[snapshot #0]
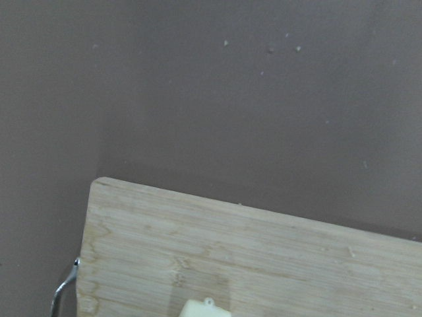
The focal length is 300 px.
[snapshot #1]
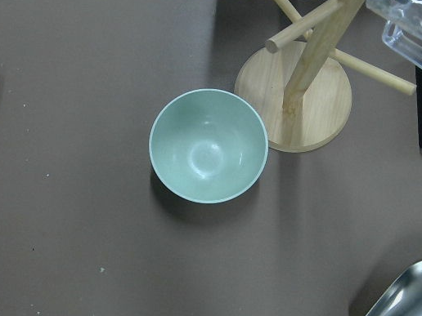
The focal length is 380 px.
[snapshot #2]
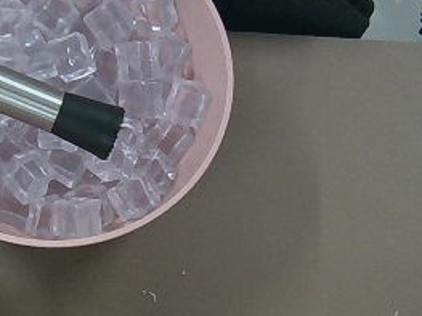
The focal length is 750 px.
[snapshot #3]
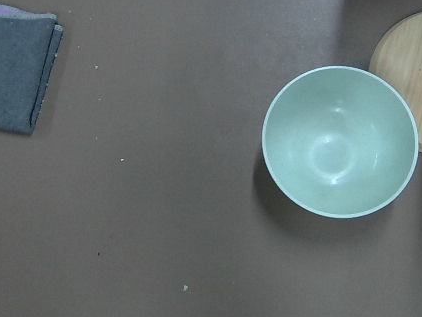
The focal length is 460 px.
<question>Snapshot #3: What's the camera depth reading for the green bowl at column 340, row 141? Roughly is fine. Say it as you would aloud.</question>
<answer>Forty-three centimetres</answer>
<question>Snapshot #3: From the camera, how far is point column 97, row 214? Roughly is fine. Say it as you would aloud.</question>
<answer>Forty-six centimetres</answer>
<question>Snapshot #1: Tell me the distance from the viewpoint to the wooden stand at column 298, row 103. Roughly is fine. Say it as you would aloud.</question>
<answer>Forty-eight centimetres</answer>
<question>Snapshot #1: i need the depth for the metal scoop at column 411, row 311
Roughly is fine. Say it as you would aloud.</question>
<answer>Forty-two centimetres</answer>
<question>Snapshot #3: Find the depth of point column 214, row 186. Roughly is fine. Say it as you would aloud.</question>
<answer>Forty-five centimetres</answer>
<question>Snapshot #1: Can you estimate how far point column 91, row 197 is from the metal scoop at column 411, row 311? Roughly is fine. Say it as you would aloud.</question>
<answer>Thirty-nine centimetres</answer>
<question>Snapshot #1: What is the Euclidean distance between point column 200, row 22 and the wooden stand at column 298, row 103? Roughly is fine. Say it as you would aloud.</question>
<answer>Seventeen centimetres</answer>
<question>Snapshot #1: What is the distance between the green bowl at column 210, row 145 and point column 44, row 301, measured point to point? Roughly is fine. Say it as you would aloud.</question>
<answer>Twenty-seven centimetres</answer>
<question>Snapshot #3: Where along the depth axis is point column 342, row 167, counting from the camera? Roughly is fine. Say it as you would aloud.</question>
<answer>Forty-three centimetres</answer>
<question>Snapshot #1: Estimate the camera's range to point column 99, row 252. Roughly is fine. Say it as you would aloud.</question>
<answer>Forty-five centimetres</answer>
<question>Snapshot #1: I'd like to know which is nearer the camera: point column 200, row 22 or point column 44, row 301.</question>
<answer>Point column 44, row 301</answer>
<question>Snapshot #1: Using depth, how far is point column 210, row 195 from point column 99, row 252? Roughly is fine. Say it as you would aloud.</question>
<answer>Fifteen centimetres</answer>
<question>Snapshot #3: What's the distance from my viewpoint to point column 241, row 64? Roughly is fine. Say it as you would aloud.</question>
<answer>Forty-seven centimetres</answer>
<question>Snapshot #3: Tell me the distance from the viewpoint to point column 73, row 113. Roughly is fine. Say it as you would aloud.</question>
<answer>Forty-eight centimetres</answer>
